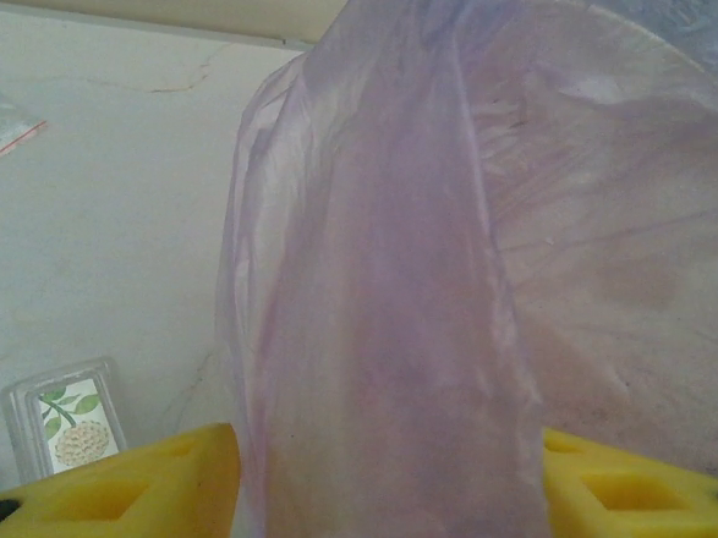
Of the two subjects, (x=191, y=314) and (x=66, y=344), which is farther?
(x=191, y=314)

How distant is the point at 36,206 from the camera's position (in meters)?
0.332

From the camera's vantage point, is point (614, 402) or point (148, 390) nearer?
point (614, 402)

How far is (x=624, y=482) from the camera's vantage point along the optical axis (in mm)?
70

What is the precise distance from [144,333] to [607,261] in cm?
29.3

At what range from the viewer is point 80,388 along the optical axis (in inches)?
10.03

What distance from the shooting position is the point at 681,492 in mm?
64

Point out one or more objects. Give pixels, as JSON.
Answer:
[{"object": "pink liner", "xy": [382, 257]}]

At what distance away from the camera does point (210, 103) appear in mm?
434

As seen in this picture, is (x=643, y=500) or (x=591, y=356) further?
(x=591, y=356)

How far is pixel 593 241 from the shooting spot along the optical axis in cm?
16.2

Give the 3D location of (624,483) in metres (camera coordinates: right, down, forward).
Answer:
(0.039, 0.032, 0.070)

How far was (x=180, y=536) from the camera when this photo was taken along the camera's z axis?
0.067 metres

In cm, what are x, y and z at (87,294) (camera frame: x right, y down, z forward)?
(-18.5, 1.7, 32.6)

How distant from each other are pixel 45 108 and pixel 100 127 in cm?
3.9

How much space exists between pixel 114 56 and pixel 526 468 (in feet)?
1.502

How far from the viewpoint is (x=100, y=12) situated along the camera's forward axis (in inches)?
17.33
